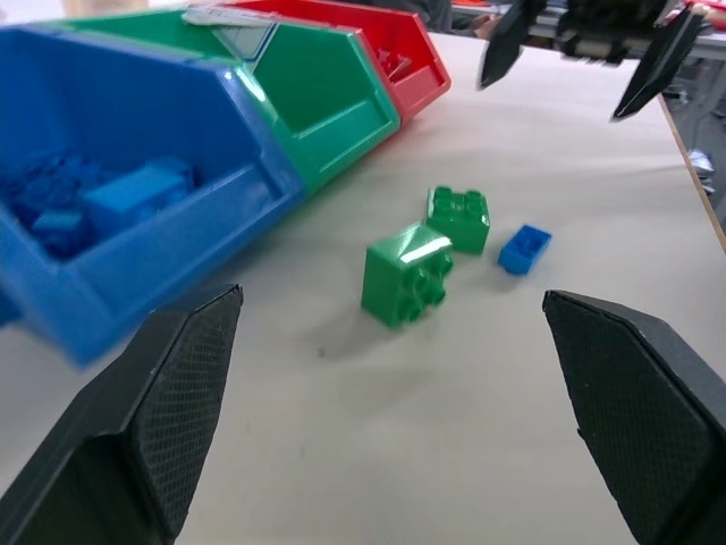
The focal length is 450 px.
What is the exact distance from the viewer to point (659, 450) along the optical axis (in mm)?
65

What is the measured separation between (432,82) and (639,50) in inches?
5.77

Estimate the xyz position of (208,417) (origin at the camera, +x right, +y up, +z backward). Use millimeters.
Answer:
(-28, -26, -81)

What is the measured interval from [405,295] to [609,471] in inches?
4.04

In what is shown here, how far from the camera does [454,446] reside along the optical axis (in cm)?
14.0

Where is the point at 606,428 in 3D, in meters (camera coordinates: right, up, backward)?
(0.043, -0.027, -0.078)

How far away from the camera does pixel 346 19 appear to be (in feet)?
1.31

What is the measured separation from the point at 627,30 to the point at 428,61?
149 millimetres

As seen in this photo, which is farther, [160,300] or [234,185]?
[234,185]

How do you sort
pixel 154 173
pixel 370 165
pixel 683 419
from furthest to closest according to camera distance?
pixel 370 165
pixel 154 173
pixel 683 419

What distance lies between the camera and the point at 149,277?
0.468ft

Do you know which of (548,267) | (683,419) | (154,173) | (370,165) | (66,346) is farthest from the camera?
(370,165)

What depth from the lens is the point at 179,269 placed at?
0.496ft

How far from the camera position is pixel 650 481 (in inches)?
2.64

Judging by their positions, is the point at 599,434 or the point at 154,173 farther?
the point at 154,173

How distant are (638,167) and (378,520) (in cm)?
33.1

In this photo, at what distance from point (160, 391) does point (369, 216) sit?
19.7 centimetres

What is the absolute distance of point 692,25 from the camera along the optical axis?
0.24 meters

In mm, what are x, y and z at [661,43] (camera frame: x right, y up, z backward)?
(173, 133, -253)

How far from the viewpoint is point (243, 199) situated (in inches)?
7.02

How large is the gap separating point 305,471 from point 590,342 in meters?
0.09

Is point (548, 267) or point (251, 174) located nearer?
point (251, 174)

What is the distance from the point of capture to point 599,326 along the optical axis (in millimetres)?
81
